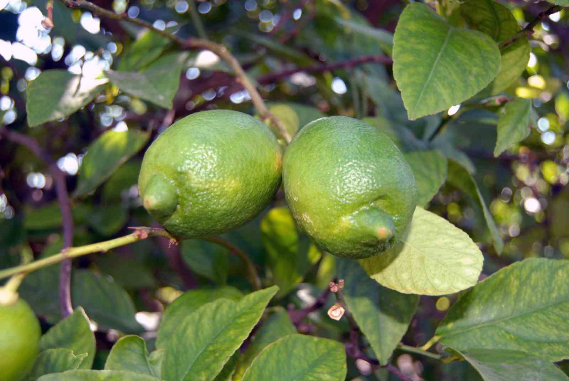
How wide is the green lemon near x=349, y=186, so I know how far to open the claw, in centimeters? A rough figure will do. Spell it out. Six centimetres.
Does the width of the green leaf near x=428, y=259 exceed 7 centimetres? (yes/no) No.
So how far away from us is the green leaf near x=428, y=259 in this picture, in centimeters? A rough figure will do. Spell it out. Thirty-five centimetres.
